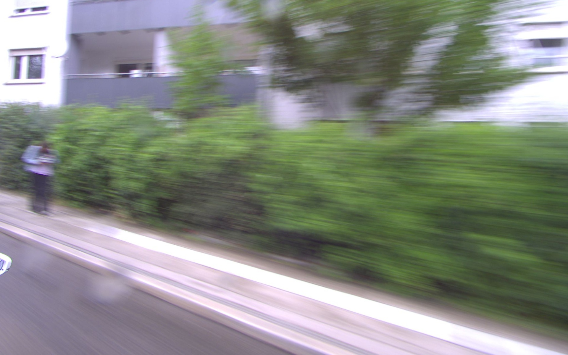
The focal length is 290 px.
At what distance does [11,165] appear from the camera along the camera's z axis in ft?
31.5

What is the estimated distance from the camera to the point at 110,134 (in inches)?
268

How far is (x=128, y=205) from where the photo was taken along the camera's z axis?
22.9 ft

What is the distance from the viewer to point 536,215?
136 inches

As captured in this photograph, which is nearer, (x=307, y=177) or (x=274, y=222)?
(x=307, y=177)

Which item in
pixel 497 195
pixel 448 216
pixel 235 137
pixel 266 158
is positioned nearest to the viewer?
pixel 497 195

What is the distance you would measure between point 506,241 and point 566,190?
836 mm

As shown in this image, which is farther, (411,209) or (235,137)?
(235,137)

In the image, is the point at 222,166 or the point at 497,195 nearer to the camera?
the point at 497,195

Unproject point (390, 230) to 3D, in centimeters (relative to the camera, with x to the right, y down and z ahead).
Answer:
(148, 60, 411)

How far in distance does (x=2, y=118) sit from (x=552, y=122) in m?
14.3

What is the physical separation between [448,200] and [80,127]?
8178 millimetres

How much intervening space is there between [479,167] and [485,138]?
51 centimetres

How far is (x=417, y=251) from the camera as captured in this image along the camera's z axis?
393 cm

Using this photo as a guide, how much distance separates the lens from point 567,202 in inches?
131

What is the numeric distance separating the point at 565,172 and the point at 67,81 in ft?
46.9

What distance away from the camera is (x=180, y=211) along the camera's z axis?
6234 mm

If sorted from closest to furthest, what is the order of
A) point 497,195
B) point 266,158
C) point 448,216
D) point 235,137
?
1. point 497,195
2. point 448,216
3. point 266,158
4. point 235,137

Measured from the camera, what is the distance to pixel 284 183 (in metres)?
4.76

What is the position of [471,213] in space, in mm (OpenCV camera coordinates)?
(2432, 350, 3807)

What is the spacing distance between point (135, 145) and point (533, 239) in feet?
23.2

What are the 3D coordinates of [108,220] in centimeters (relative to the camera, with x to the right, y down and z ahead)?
(-410, 78, 676)

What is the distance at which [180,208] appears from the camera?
6.20 meters
